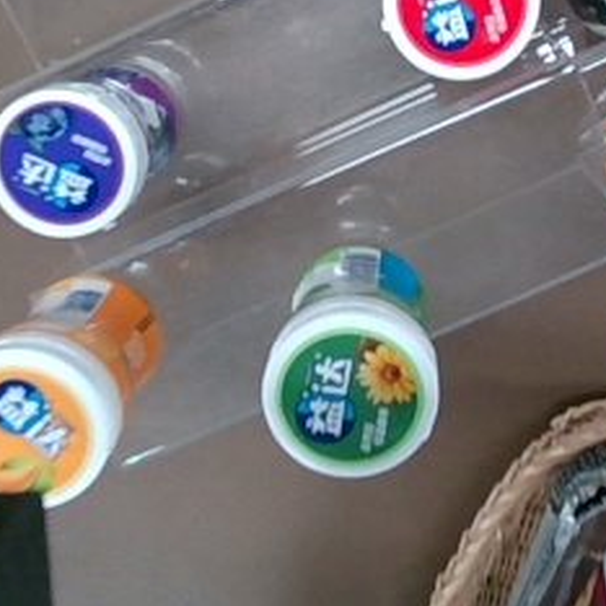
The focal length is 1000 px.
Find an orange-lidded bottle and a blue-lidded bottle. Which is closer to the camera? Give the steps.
Orange-lidded bottle: at (29, 420), depth ≈ 30.7 cm
Blue-lidded bottle: at (68, 156), depth ≈ 35.5 cm
Depths: 30.7 < 35.5
Closer to the camera: orange-lidded bottle
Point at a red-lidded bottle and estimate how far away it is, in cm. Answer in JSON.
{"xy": [467, 1], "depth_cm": 34.8}
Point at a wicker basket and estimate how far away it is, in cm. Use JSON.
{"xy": [532, 555], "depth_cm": 50.0}
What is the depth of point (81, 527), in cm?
56.8
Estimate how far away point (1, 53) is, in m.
0.52
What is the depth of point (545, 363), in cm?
55.0
